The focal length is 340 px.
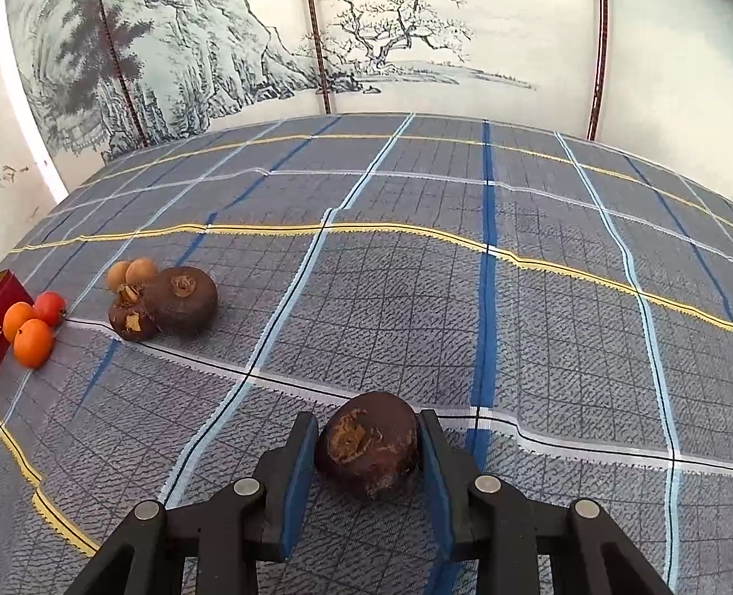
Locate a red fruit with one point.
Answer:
[50, 308]

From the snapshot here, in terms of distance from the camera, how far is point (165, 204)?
31.8 centimetres

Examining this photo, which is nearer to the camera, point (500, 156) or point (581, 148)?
point (500, 156)

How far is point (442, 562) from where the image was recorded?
0.09 meters

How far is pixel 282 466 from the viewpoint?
8.1cm

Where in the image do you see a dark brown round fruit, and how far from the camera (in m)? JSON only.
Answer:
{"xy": [368, 446], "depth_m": 0.098}

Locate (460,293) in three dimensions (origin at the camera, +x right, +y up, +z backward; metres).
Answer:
(0.049, 0.003, -0.172)

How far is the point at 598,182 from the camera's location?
11.06 inches

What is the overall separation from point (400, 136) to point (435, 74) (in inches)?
9.89

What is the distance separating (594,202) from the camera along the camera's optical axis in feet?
0.81

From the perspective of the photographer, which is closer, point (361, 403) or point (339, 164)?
point (361, 403)

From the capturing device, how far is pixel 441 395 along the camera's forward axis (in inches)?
5.21

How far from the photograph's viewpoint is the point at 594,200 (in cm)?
25.1

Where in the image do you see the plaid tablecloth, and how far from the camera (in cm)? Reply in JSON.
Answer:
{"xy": [534, 302], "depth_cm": 16.7}

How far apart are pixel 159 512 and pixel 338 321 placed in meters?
0.12

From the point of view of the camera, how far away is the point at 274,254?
0.22 metres

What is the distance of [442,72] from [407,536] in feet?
2.07

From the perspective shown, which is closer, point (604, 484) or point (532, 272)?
point (604, 484)

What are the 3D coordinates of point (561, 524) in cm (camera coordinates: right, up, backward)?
(4.7, -5.2, -5.7)

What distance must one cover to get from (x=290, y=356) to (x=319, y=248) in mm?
84
